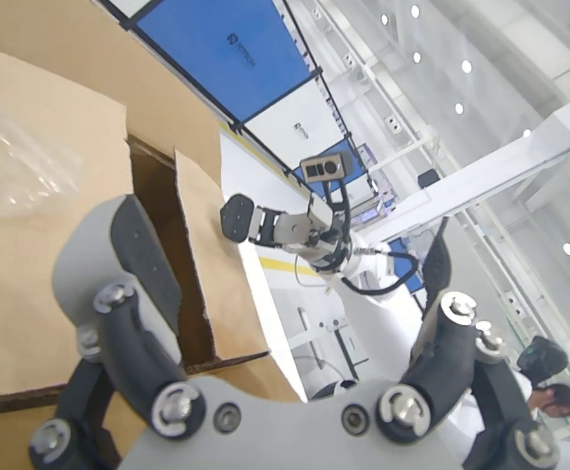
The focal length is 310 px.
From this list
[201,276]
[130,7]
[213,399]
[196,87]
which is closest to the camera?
[213,399]

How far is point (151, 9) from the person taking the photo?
1.910m

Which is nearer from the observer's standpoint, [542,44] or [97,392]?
[97,392]

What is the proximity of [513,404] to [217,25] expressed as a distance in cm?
271.5

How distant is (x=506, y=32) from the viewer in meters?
4.383

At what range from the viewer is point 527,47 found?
431.9 centimetres

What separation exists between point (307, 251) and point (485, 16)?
6.351 meters

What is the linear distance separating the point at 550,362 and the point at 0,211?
7.641 ft

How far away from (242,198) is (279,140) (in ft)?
11.230

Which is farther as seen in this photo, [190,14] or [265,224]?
[190,14]

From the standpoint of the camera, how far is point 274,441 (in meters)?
0.059

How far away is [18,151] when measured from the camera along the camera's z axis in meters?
0.187

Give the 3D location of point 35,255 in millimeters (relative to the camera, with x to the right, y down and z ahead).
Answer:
(-148, 13, 178)

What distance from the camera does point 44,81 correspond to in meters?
0.219

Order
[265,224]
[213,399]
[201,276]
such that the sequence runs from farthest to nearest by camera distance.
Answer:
[265,224], [201,276], [213,399]

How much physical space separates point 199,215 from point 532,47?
639.1cm

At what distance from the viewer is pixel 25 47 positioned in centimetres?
21.0

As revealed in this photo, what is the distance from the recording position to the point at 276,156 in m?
3.892

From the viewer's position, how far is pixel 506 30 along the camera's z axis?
4379 millimetres

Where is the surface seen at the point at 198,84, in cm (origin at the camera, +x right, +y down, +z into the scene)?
(-77.0, -133.8, 257.2)

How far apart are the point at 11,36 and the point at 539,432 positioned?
349 millimetres

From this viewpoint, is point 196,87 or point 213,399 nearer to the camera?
point 213,399

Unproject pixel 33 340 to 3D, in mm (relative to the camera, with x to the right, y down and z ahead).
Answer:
(-133, 56, 161)
